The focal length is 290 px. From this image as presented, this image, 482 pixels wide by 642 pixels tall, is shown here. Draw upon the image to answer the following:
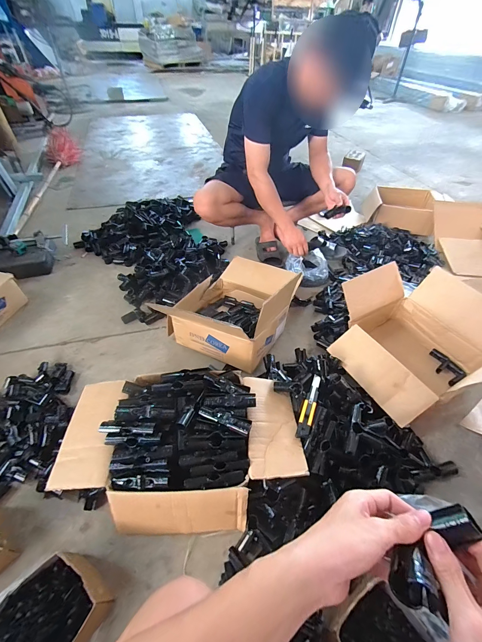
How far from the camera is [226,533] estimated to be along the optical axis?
2.178 feet

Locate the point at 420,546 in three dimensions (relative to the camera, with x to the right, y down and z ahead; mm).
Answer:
(173, 218, 276)

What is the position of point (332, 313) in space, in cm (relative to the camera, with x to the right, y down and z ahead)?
(37.6, -2.9, 117.3)

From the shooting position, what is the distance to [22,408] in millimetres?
828

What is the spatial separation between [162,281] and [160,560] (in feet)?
2.916

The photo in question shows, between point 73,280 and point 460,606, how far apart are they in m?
1.510

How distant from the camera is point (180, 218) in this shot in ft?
5.426

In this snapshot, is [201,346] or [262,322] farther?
[201,346]

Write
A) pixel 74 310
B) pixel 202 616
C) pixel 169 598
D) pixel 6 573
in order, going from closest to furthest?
1. pixel 202 616
2. pixel 169 598
3. pixel 6 573
4. pixel 74 310

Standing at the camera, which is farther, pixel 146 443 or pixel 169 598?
pixel 146 443

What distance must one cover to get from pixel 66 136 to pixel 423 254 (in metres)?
2.619

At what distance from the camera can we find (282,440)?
0.709 metres

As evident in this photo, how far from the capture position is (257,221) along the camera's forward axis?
1390 millimetres

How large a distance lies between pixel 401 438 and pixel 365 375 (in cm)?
19.3

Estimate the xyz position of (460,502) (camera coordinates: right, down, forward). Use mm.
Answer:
(561, 463, 729)

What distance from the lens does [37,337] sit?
1051mm

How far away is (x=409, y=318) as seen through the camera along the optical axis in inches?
42.47

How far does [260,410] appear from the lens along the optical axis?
2.404ft

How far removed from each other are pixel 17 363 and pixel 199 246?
33.99 inches

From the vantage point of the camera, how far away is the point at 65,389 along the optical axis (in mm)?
912

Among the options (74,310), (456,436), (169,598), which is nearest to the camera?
(169,598)

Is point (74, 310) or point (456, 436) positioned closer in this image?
point (456, 436)

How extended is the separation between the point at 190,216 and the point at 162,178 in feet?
2.828
